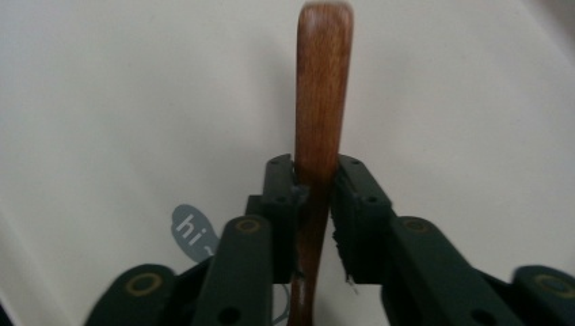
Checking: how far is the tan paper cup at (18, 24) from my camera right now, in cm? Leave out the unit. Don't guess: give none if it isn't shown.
none
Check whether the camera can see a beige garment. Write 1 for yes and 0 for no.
0
Determine the distance from the brown handle at (324, 82) to the spot at pixel (143, 224). I need it in cm. Leave out the unit. Don't guess: give none if it isn't shown.
11.0
Which object lies further away from the lens, the spot at pixel (255, 34) or the spot at pixel (320, 48)?
spot at pixel (255, 34)
